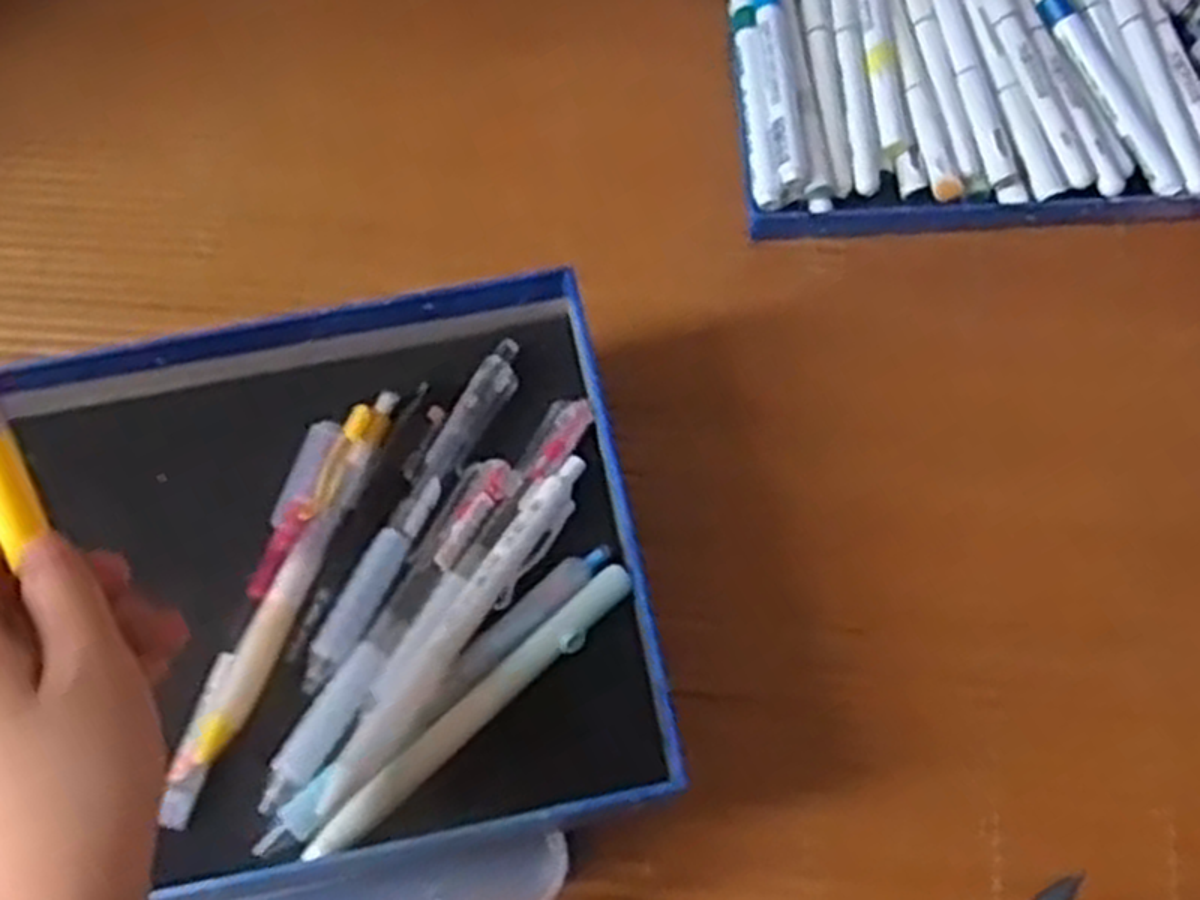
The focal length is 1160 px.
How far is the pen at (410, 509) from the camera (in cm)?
39.8
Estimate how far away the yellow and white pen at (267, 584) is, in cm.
38.1
